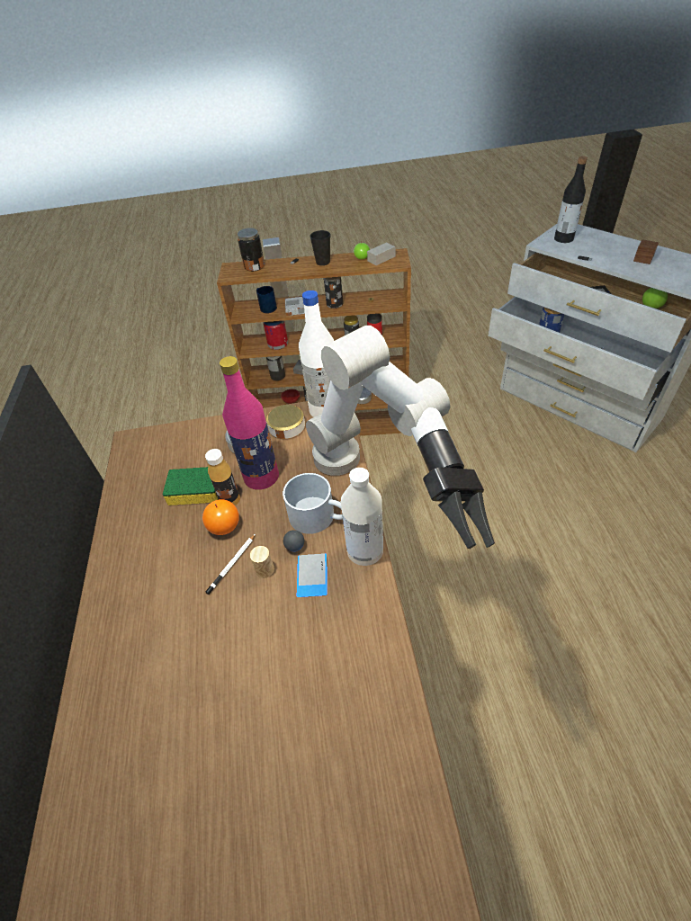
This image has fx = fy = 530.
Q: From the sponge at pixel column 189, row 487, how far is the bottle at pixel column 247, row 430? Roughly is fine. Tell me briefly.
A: About 20 cm.
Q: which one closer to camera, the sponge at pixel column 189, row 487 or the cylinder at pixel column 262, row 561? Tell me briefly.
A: the cylinder
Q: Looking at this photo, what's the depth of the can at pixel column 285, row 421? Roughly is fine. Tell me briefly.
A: Maybe 119 cm.
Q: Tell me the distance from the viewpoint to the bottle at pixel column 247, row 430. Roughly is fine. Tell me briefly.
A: The depth is 98 cm.
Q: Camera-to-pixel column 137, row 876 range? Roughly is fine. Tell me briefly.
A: It's 68 cm away.
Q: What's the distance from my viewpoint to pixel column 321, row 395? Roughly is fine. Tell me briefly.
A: Pixel column 321, row 395 sits about 118 cm away.
